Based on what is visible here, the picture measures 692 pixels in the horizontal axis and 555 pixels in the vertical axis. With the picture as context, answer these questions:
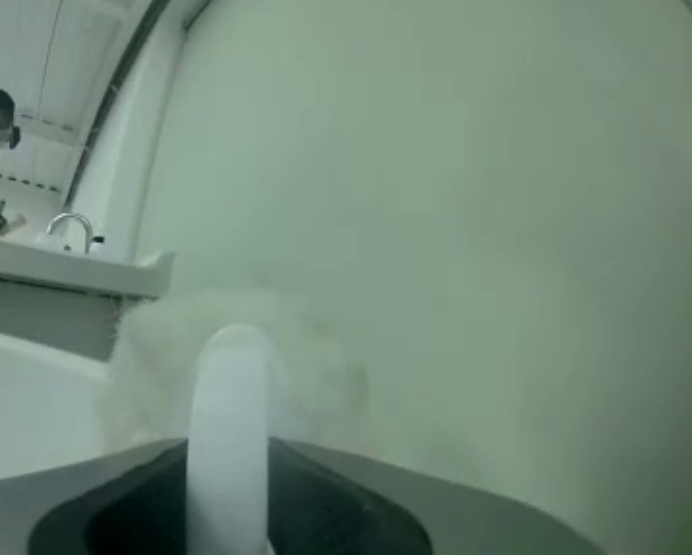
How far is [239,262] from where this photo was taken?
22.66 inches

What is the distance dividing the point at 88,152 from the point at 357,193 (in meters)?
3.66

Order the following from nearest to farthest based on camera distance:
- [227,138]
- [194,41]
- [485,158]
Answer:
1. [485,158]
2. [227,138]
3. [194,41]

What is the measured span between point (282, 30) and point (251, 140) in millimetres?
397

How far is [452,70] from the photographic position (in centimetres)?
41.7

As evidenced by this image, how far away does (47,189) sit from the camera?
9.303 ft

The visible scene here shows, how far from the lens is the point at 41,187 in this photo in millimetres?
2757

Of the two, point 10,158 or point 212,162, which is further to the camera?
point 10,158

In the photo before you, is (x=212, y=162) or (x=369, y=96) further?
(x=212, y=162)

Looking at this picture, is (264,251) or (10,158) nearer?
(264,251)

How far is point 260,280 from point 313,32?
0.64 meters

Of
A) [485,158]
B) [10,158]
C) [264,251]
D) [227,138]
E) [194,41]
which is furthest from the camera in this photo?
[10,158]

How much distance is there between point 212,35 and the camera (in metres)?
1.06

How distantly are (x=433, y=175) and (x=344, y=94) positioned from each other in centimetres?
26.9

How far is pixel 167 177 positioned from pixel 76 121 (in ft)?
8.97

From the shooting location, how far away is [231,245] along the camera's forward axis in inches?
23.88

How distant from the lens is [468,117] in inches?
15.46

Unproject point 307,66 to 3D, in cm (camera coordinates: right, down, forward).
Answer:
(-6.1, -48.9, 61.1)

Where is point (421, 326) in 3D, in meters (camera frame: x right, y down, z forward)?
(0.092, 0.058, 0.366)

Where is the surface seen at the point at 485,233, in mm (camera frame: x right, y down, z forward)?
(164, -50, 353)

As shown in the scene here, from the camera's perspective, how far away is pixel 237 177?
65.7cm

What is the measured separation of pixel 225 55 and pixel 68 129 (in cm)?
293.6

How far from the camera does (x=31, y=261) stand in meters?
0.22
